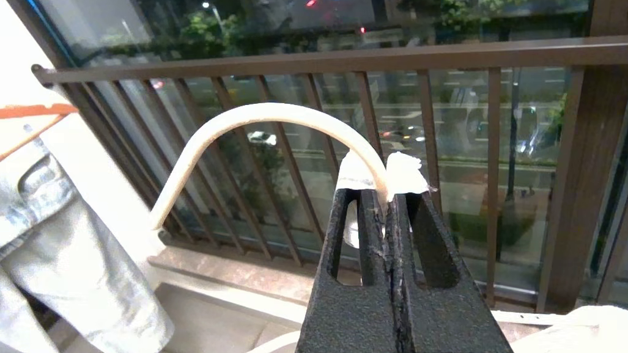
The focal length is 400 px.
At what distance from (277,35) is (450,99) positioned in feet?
1.244

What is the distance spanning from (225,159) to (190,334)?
0.936 metres

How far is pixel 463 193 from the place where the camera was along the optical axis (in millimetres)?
903

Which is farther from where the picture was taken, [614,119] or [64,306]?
[64,306]

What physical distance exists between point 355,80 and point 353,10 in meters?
0.134

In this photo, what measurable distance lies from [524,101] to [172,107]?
912mm

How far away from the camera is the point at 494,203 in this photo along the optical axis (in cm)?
86.5

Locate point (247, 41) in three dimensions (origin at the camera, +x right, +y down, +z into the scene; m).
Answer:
(-0.144, -0.297, 0.886)

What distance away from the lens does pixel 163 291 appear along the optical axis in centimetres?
199.0

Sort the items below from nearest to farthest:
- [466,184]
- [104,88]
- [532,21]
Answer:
[532,21] < [466,184] < [104,88]

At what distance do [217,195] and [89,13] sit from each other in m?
0.681

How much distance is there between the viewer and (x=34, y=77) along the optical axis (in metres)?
1.272

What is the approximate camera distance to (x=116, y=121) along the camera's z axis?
1.366 metres

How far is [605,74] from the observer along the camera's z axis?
58.4 centimetres

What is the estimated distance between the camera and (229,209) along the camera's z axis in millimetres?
1531

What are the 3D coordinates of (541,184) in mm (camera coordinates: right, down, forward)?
(476, 16, 793)

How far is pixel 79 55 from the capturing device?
1217 mm

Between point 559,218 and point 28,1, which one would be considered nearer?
point 559,218

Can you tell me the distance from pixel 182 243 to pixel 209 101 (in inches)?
37.83

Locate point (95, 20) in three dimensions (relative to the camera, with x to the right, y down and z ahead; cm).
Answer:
(-57.3, -41.2, 109.2)

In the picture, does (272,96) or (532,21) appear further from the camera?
(272,96)

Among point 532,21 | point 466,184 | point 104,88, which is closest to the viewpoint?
point 532,21

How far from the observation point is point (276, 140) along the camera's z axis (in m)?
1.130
